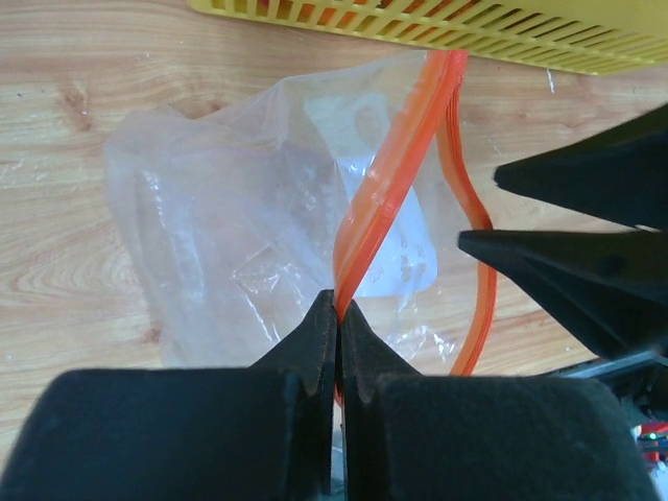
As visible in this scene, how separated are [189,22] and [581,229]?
40.7 centimetres

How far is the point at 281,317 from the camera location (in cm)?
33.9

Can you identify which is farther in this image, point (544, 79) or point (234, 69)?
point (544, 79)

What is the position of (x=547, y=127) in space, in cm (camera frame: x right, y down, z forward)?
(20.1, -12.2, 39.1)

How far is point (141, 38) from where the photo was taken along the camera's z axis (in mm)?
284

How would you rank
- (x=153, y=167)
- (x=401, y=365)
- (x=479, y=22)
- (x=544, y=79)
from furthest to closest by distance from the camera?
(x=544, y=79), (x=153, y=167), (x=479, y=22), (x=401, y=365)

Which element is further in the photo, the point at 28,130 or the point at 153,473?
the point at 28,130

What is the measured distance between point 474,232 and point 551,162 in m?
0.043

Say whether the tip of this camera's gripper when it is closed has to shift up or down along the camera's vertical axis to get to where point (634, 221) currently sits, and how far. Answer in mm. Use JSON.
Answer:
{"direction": "up", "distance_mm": 33}

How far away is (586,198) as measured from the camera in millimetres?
179

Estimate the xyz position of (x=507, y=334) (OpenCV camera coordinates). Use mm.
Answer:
(167, 80, 405)

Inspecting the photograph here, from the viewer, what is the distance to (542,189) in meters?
0.190

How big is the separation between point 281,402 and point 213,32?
1.074 feet

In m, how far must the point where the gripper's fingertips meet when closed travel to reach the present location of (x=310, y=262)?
0.191

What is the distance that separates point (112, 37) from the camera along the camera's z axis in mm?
279

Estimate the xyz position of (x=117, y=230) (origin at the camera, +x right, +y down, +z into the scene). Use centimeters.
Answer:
(-16.1, -1.7, 29.3)

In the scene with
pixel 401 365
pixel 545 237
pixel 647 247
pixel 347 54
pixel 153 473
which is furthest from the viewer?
pixel 347 54

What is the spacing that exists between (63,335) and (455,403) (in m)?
0.334

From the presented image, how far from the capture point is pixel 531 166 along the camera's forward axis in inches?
7.12

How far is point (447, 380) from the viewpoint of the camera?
3.4 centimetres

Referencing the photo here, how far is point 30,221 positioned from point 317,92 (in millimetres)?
232

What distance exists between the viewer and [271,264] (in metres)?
0.331

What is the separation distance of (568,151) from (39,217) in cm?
32.2

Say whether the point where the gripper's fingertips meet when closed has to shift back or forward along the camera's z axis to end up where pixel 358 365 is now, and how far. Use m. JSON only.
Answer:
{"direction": "back", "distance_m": 0.066}

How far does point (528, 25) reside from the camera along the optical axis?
0.268m

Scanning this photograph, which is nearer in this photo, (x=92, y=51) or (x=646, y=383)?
(x=92, y=51)

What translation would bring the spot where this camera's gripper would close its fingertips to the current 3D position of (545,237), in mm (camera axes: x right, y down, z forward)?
(77, -25, 2)
